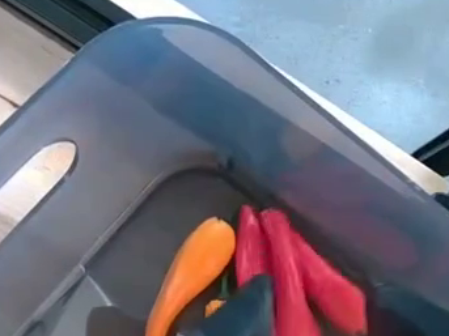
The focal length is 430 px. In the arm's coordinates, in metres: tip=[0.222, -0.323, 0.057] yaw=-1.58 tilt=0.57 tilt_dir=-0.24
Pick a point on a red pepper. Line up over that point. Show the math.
Red pepper: at (297, 328)
Where the gripper would land: (300, 295)
Offset right in the image ~ -0.001 m
Offset up in the image ~ -0.011 m
Image right, in the arm's axes = (cos(yaw), sin(yaw)) = (cos(-1.58), sin(-1.58)) = (-0.009, -1.000)
Image up, in the arm's axes = (-sin(yaw), cos(yaw)) = (1.000, -0.009)
Move = offset right * image right + offset up * image up = -0.001 * (-0.009, -1.000) + (-0.011) * (1.000, -0.009) = (-0.011, 0.001) m
New position = tip + move = (0.222, -0.323) + (-0.011, 0.001) = (0.211, -0.322) m
Distance to move = sqrt((-0.011)**2 + 0.001**2) = 0.011 m
Lined up before the move (within 0.02 m)? 0.011 < 0.02, so yes
